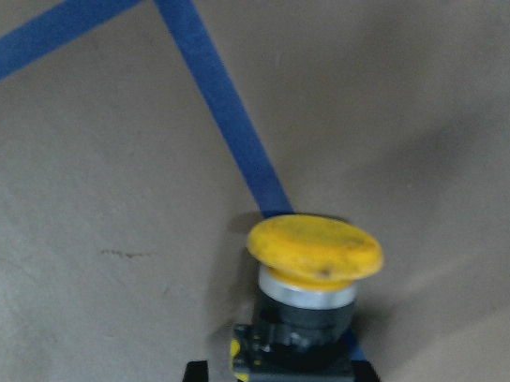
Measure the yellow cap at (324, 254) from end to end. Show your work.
True size: about 3.8 cm
Edges: (249, 240), (381, 265)
Apparent size = sqrt((381 - 249)^2 + (265 - 240)^2) = 134 px
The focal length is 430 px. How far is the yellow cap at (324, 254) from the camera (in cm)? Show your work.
Distance from the camera = focal length * true size / apparent size = 430 * 3.8 / 134 = 12.2 cm
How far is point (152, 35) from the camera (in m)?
0.128
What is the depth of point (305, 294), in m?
0.118
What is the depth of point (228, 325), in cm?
15.4
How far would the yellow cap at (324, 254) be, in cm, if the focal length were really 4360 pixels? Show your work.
Distance from the camera = focal length * true size / apparent size = 4360 * 3.8 / 134 = 123.6 cm
